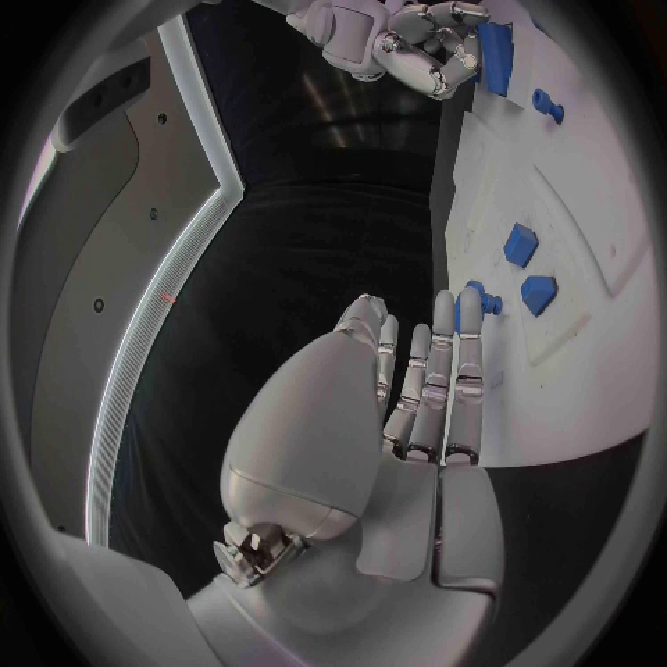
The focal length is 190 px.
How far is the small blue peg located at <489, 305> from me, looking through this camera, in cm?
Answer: 11.3 centimeters
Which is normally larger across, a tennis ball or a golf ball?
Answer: A tennis ball
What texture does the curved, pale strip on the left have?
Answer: It is covered in fine, closely spaced ridges or lines.
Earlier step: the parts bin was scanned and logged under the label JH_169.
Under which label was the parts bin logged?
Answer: JH_169
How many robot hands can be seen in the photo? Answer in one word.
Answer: Two
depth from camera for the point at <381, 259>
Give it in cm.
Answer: 77.5 centimeters
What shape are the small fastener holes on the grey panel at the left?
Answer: Round
